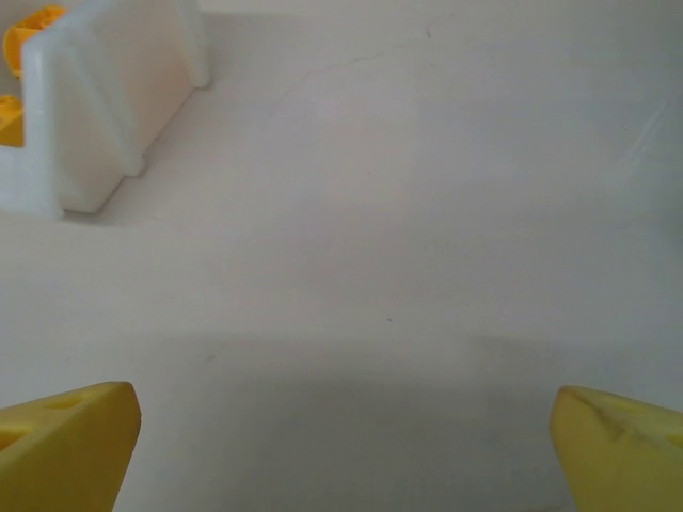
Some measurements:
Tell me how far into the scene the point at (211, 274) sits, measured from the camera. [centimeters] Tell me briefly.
The depth is 18.4 centimetres.

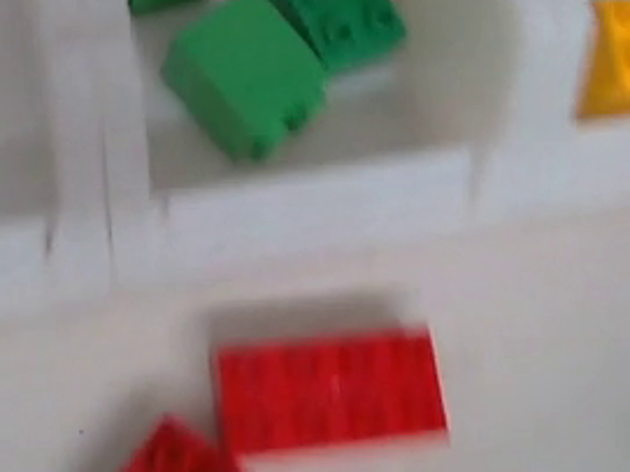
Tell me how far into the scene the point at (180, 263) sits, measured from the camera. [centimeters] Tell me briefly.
The depth is 25.6 centimetres.

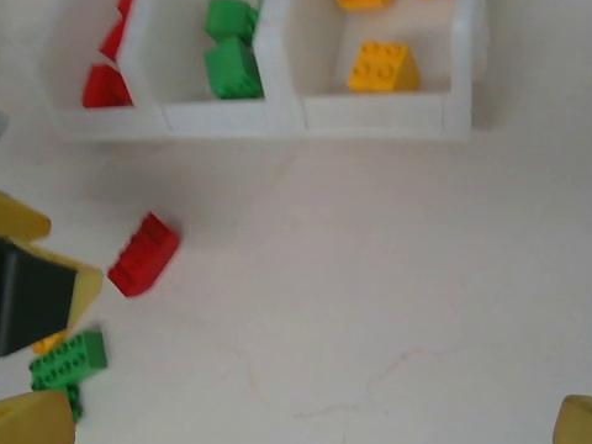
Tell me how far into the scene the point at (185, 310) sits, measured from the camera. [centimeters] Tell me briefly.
The depth is 37.0 centimetres.

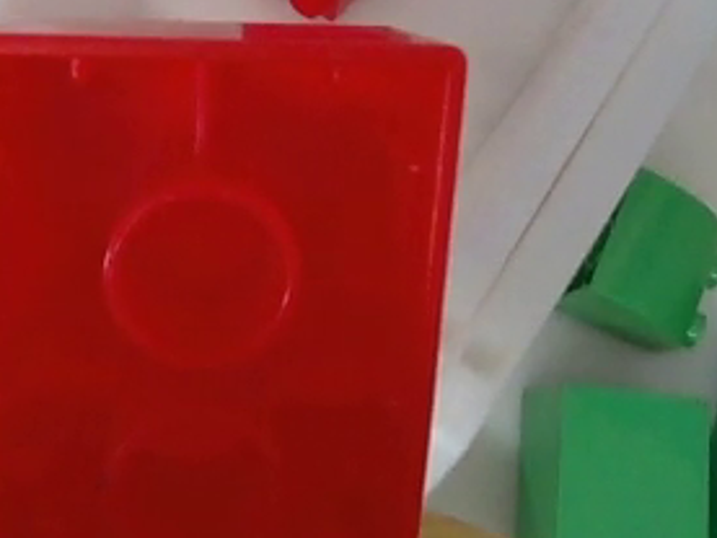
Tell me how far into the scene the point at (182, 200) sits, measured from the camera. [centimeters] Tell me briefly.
The depth is 6.0 centimetres.

